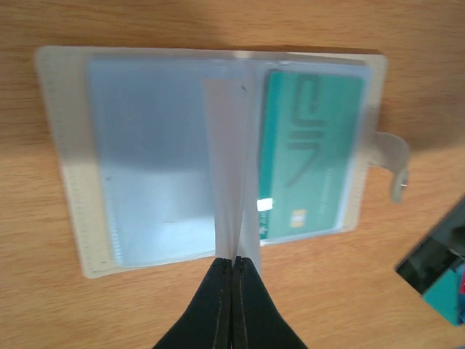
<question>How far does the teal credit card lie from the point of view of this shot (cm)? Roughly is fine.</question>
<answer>14</answer>
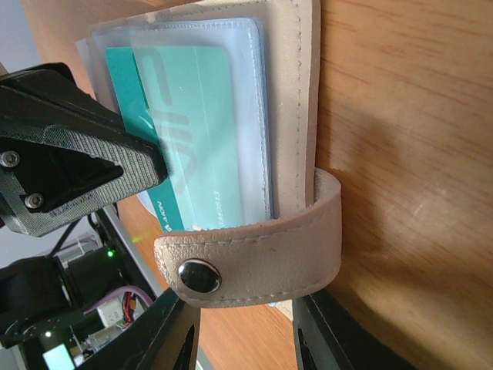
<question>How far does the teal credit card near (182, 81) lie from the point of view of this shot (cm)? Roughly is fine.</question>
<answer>9</answer>
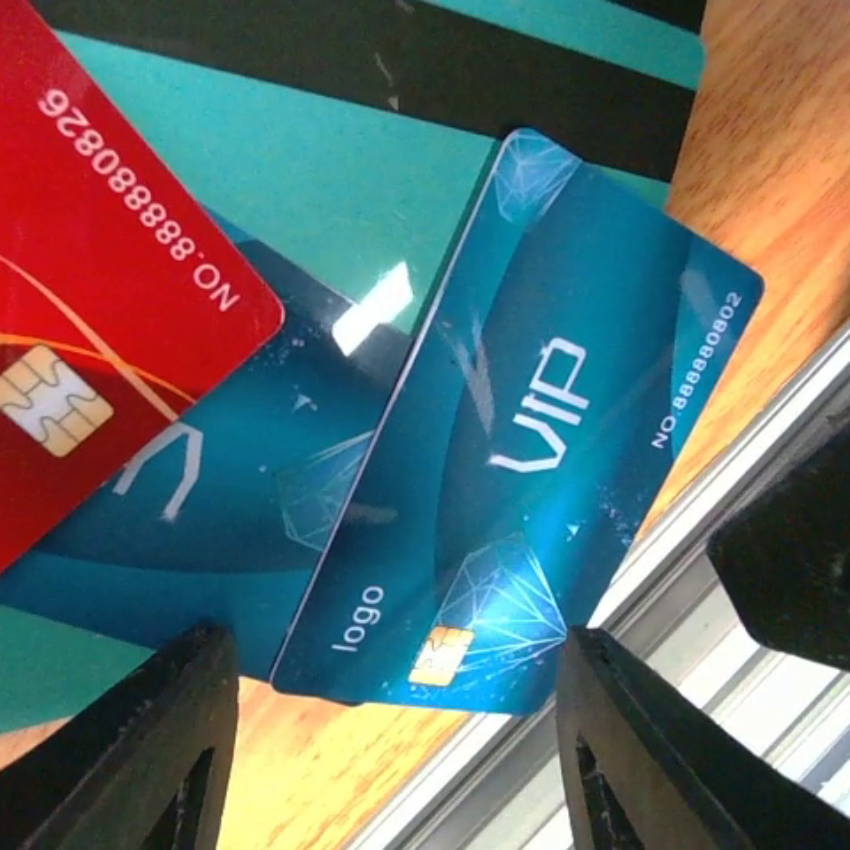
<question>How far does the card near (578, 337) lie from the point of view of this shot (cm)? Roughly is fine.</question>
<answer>10</answer>
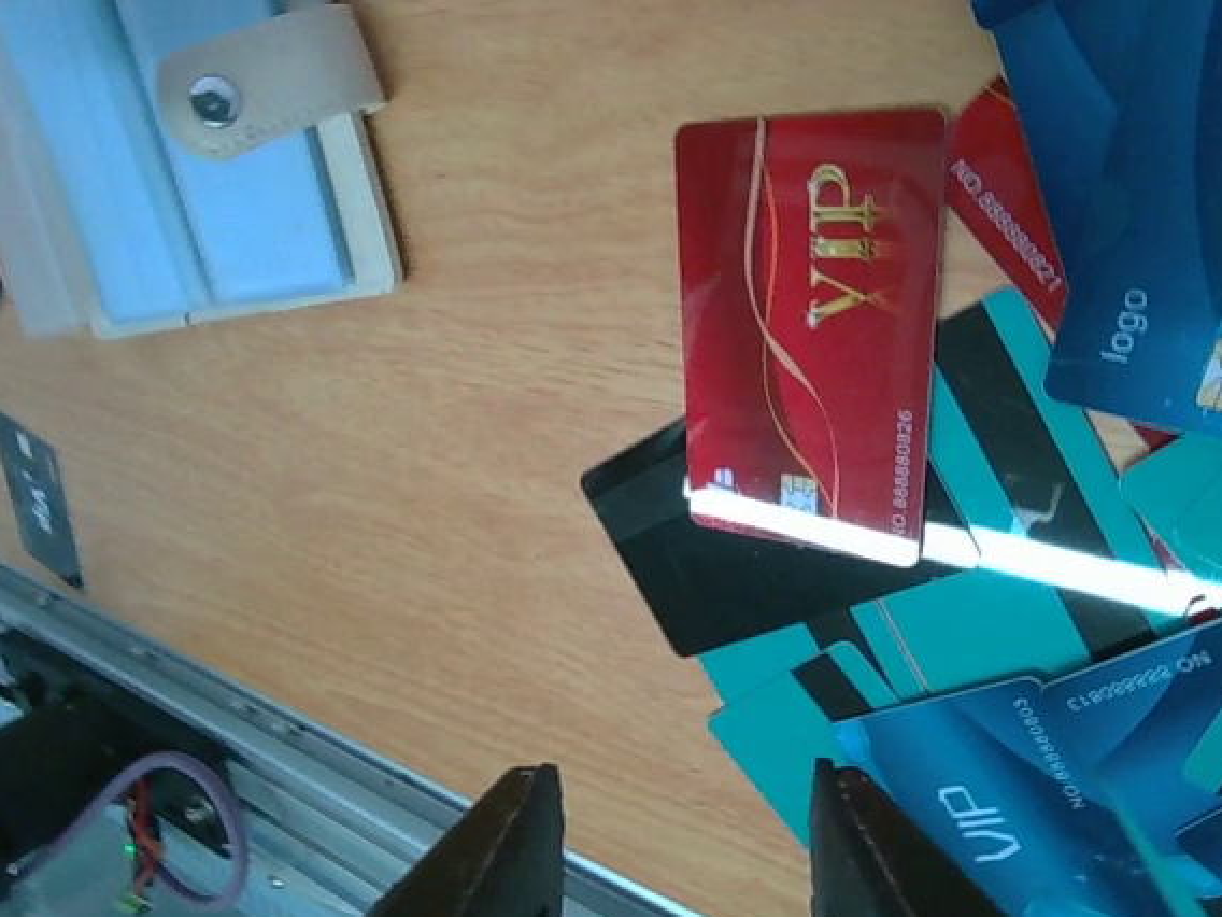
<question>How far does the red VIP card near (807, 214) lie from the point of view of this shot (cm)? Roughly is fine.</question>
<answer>16</answer>
